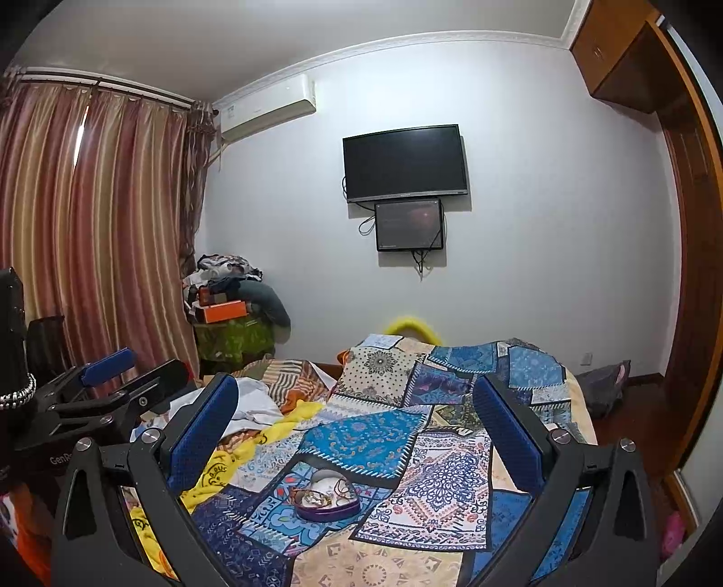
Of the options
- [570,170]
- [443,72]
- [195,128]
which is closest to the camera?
[570,170]

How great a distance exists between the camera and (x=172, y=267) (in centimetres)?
173.5

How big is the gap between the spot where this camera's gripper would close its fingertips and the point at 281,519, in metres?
0.374

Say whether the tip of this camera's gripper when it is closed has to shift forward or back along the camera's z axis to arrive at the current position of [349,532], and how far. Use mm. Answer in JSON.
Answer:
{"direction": "forward", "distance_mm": 141}

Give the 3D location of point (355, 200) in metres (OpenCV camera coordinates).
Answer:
(0.018, -0.599, 1.626)

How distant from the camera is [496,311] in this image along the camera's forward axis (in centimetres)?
151.5

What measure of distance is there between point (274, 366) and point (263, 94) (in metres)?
1.940

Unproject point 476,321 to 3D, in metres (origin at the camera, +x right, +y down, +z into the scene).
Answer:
(0.749, 0.139, 1.569)

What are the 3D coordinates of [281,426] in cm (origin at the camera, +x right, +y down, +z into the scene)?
(-18.7, 33.7, 66.9)

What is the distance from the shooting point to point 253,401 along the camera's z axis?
3.303 feet

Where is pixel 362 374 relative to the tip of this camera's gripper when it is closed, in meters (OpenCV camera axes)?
(0.030, 0.204, 0.743)

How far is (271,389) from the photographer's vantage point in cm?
117.7

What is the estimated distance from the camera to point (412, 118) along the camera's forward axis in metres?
1.462

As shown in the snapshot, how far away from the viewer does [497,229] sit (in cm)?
142.6

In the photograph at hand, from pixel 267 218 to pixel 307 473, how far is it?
184.8 cm

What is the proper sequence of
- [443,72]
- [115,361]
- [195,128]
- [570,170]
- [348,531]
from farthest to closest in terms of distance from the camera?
[195,128]
[443,72]
[570,170]
[348,531]
[115,361]

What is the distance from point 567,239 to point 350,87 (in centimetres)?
173.1

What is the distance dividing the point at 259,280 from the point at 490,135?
1813mm

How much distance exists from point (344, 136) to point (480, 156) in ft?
2.916

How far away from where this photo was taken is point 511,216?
4.525 feet

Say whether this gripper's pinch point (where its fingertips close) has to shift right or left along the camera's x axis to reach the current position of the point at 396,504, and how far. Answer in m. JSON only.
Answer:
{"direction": "right", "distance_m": 0.062}

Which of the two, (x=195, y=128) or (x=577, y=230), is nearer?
(x=577, y=230)

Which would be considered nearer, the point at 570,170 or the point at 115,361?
the point at 115,361

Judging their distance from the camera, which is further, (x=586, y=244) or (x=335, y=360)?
(x=335, y=360)

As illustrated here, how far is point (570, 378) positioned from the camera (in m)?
0.672

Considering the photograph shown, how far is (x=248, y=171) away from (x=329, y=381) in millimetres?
1712

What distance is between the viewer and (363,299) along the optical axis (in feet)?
5.896
